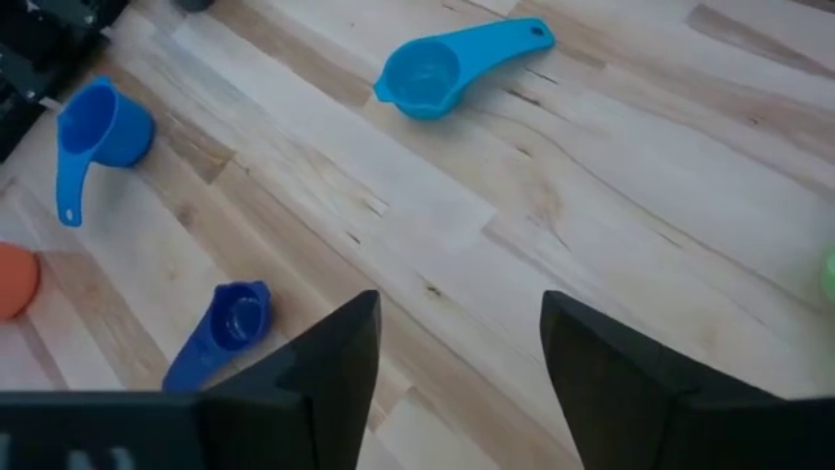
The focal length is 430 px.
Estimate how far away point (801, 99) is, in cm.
25.5
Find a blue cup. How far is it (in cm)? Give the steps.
Position in the image: (106, 124)
Edges: (56, 182), (131, 100)
Apparent span = √((131 - 56)² + (182 - 100)²) = 111 px
Actual span ≈ 10.2 cm
Distance from the camera = focal length · actual span / apparent span = 430 · 10.2 / 111 = 39.5 cm
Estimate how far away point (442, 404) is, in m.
0.277
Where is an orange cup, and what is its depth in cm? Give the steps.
Position in the image: (18, 261)
Edges: (19, 248), (19, 312)
Apparent span = 312 - 248 = 64 px
Actual span ≈ 6.4 cm
Distance from the camera = focal length · actual span / apparent span = 430 · 6.4 / 64 = 43.0 cm
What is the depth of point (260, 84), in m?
0.401
